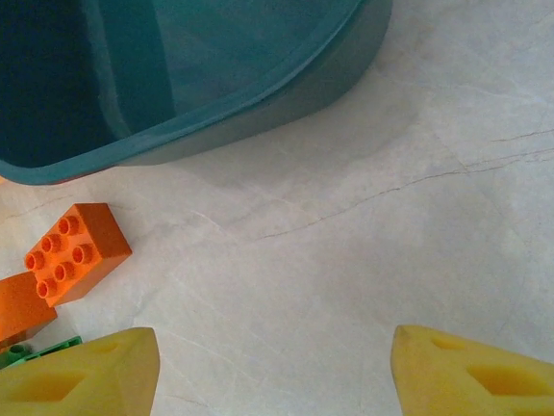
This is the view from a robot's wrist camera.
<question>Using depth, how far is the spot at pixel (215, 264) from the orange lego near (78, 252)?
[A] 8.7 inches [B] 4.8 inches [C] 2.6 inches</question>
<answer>[C]</answer>
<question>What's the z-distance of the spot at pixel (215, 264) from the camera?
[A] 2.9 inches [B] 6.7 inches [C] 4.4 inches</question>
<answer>[B]</answer>
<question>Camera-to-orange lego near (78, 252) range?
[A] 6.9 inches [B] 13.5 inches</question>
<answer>[A]</answer>
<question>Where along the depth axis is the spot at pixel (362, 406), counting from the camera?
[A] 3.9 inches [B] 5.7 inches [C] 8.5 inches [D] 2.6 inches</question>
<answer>[B]</answer>
